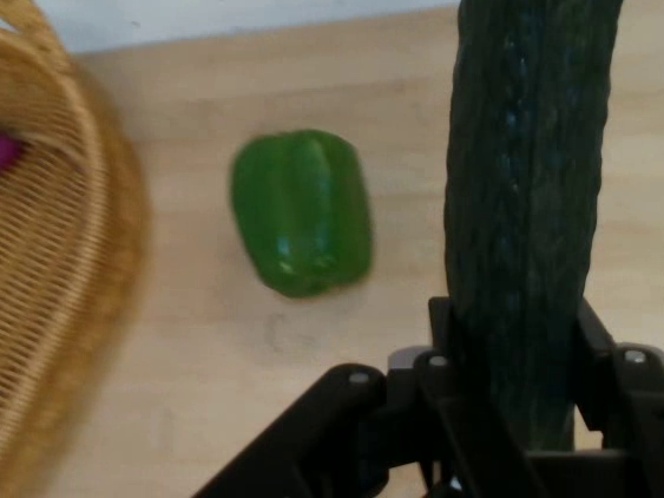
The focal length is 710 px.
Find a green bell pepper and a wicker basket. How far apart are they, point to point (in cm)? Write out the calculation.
Green bell pepper: at (302, 213), depth ≈ 36.3 cm
Wicker basket: at (53, 274), depth ≈ 43.9 cm
Difference across the image ≈ 16.4 cm
Depth difference = 43.9 − 36.3 = 7.6 cm
Total distance = √(difference across the image² + depth difference²) = √(16.4² + 7.6²) = 18.1 cm
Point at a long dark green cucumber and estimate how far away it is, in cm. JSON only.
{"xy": [532, 145], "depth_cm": 14.0}
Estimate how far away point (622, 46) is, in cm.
41.3
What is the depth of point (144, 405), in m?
0.419
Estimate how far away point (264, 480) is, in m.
0.101
